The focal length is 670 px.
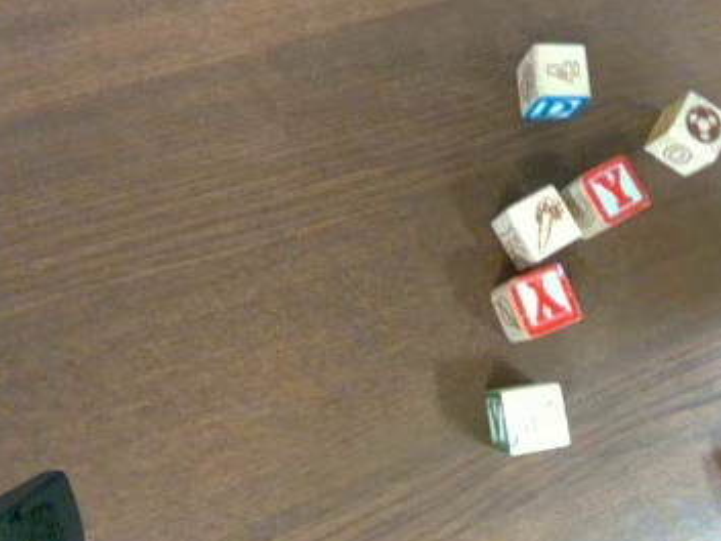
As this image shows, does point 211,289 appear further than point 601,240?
No

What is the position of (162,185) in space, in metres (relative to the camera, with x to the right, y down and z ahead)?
(-0.101, -0.044, 0.352)

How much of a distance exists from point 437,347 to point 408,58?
0.17 m

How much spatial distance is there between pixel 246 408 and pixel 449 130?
7.31 inches

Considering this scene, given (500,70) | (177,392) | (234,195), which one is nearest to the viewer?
(177,392)

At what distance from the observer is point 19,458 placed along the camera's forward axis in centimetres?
32.0

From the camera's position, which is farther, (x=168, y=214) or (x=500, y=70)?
(x=500, y=70)

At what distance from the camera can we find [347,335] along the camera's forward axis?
345 mm

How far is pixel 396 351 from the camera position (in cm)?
34.5

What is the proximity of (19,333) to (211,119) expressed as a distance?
0.14 m

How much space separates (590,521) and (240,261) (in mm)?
226

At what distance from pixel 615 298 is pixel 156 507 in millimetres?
260

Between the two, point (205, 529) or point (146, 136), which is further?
point (146, 136)

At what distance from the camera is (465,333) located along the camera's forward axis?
35.0 cm

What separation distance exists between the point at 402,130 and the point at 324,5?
86 millimetres

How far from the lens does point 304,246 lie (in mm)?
352

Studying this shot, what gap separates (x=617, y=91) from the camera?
1.272ft

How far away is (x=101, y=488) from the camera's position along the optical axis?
1.051 ft

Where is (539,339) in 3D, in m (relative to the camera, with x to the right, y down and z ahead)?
(0.097, 0.037, 0.353)

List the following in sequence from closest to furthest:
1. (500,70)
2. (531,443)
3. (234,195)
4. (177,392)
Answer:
(531,443), (177,392), (234,195), (500,70)

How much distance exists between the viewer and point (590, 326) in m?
0.36

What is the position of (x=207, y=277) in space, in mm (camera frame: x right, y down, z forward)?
(-77, 4, 344)

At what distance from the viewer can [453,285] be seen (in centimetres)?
35.5
